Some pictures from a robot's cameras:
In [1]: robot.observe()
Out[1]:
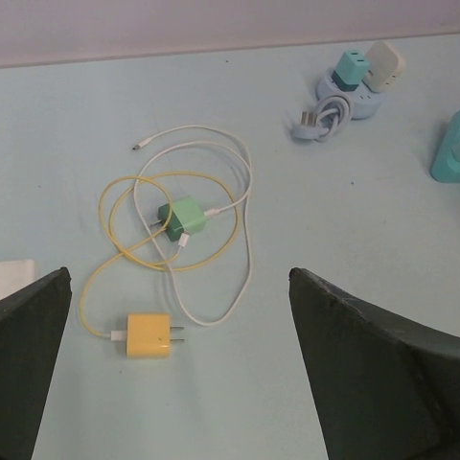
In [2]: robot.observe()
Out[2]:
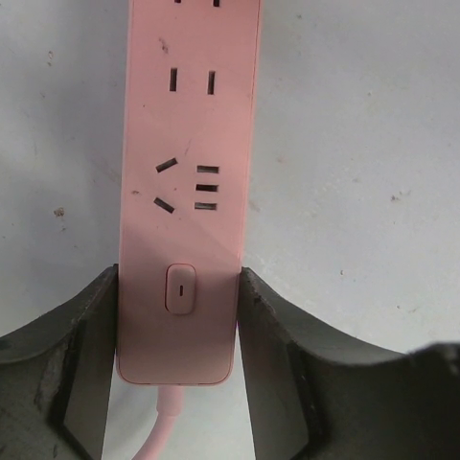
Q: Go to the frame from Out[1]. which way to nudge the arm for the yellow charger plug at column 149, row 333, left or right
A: Going by the photo, left.
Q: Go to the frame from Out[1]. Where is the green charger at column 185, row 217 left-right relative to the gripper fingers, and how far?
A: Estimate: 0.005 meters to the right.
